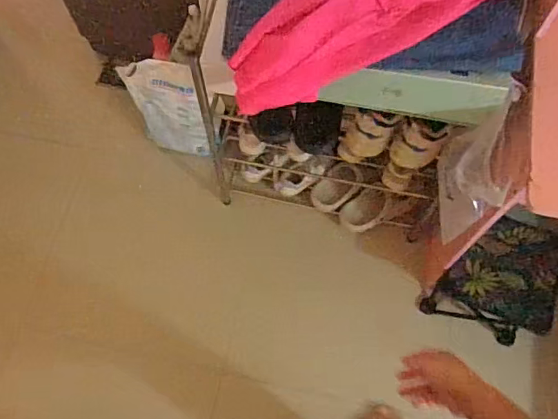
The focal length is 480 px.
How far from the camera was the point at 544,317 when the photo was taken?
1189 millimetres

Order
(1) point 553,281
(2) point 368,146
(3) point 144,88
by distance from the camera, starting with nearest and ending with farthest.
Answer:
(2) point 368,146
(1) point 553,281
(3) point 144,88

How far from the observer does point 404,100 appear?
81.4 centimetres

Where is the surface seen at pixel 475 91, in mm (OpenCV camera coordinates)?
(313, -185, 779)

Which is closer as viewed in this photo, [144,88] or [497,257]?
[497,257]

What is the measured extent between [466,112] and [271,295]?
35.23 inches

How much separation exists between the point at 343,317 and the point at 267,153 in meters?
0.545

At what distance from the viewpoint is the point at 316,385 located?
1453 mm

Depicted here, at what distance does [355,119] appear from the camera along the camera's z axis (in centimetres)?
102.6

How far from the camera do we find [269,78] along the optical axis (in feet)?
2.573

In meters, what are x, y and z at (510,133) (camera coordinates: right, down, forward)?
(0.399, -0.128, 0.842)

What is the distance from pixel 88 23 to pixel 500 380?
1.545 meters

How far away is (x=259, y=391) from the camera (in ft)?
4.647

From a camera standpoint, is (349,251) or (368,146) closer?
(368,146)

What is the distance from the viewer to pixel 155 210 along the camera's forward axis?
1689mm

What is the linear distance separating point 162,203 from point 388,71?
3.582ft

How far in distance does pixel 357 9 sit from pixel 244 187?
0.761 m

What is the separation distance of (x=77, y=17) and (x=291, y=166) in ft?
2.572

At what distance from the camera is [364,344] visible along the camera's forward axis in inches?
56.04

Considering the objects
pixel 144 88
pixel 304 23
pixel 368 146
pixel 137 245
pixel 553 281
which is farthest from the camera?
pixel 137 245

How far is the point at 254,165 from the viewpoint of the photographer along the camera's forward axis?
1402 mm

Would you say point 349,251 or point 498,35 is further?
point 349,251

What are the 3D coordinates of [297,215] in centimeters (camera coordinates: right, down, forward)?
(5.5, 2.0, 145.5)
